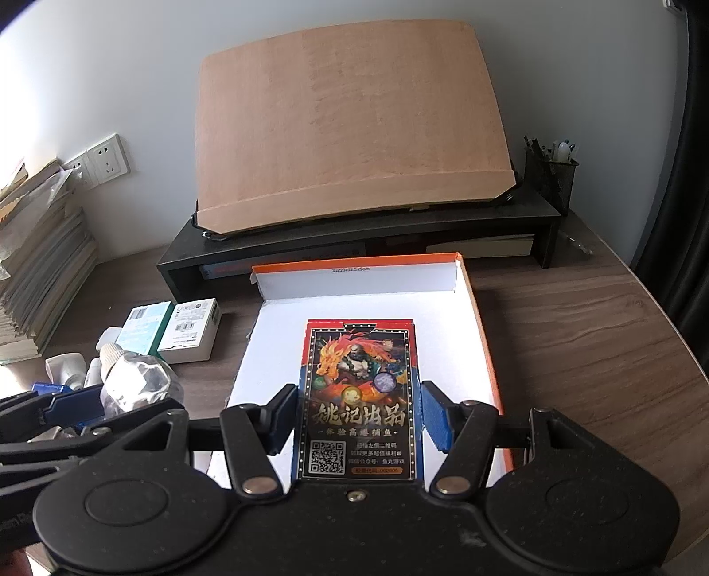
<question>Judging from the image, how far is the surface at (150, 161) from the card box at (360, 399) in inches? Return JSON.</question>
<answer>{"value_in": 22.0}</answer>
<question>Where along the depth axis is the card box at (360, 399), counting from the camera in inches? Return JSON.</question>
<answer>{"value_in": 5.2}</answer>
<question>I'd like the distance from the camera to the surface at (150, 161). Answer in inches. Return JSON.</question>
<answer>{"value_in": 17.6}</answer>
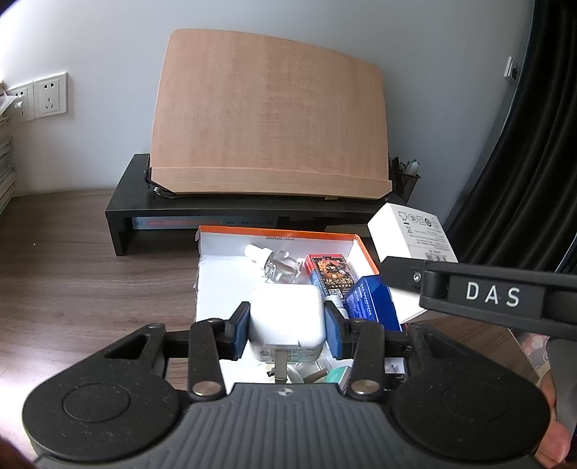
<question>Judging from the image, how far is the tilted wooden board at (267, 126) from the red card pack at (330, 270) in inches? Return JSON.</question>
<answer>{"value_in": 8.7}</answer>
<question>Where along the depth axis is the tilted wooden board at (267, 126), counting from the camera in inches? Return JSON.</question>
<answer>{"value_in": 14.0}</answer>
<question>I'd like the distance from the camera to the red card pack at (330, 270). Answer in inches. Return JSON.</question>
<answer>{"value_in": 13.9}</answer>
